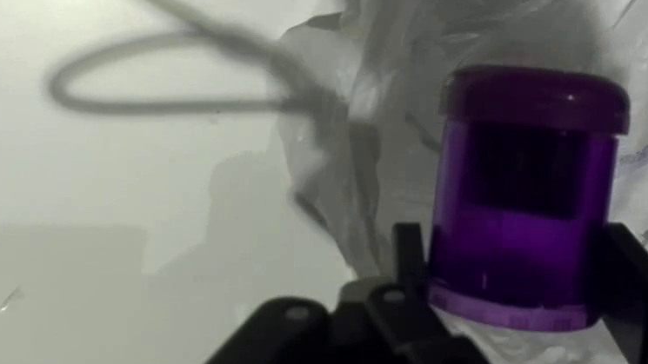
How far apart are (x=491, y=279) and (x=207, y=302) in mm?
230

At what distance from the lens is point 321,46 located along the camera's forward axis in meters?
0.302

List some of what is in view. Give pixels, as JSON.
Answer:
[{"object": "see-through purple container", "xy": [531, 155]}]

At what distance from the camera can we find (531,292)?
0.465 ft

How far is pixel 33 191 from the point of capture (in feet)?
1.027

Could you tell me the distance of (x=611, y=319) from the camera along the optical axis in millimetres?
148

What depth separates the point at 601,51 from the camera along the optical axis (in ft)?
1.049

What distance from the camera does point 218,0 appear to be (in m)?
0.292

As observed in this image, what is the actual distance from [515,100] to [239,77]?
189mm

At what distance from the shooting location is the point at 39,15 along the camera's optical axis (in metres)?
0.285

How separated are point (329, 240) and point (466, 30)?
13.1cm

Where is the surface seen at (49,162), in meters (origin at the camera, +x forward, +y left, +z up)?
(0.309, 0.125, 0.009)

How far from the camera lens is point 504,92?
0.457ft

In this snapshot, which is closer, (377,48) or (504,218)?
(504,218)

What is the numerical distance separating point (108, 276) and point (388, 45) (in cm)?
18.5

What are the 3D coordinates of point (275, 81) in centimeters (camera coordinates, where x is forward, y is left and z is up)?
(30.8, 2.3, 4.8)

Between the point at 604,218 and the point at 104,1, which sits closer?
the point at 604,218

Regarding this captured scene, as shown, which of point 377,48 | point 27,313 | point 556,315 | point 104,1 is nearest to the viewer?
point 556,315
